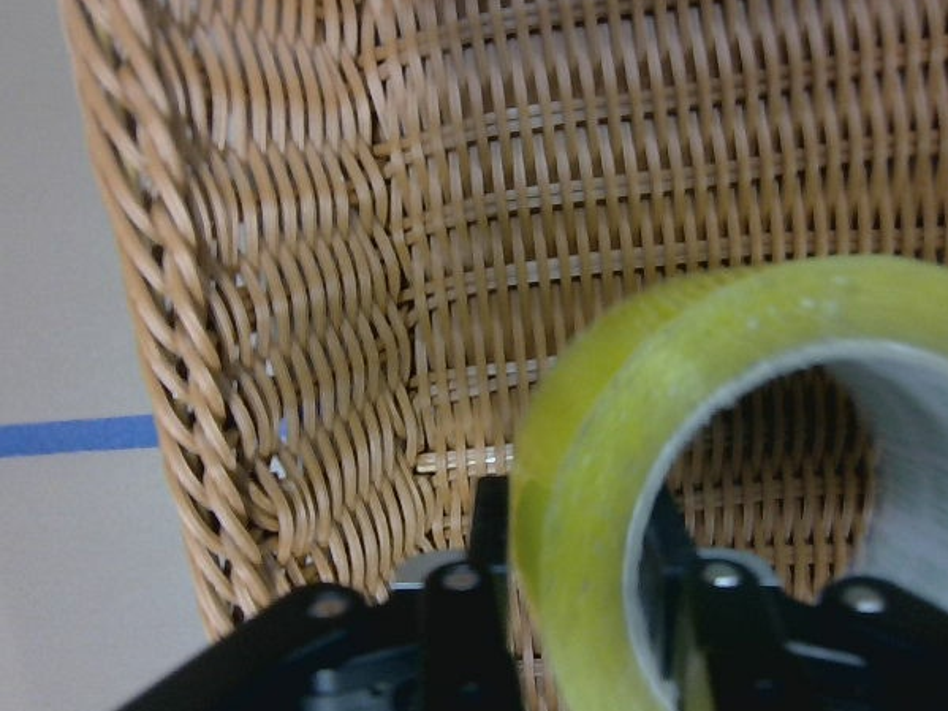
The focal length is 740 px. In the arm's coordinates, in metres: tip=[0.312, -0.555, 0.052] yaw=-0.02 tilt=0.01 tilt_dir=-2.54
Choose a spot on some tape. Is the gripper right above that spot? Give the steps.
Tape: at (912, 334)
Where the gripper would land: (572, 519)
Offset right in the picture: about 0.055 m
Offset up in the picture: about 0.045 m
Picture right, in the arm's axes = (cos(yaw), sin(yaw)) = (cos(-0.02), sin(-0.02)) = (1.000, -0.020)
Picture up, in the arm's axes = (-sin(yaw), cos(yaw)) = (0.020, 1.000)
Move = offset right * picture right + offset up * picture up = 0.055 * (1.000, -0.020) + 0.045 * (0.020, 1.000) = (0.056, 0.044) m
Goal = tip + move = (0.312, -0.555) + (0.056, 0.044) = (0.368, -0.511) m
Length of the move = sqrt(0.056^2 + 0.044^2) = 0.071 m
Lined up (within 0.02 m)? 0.071 >= 0.02, so no
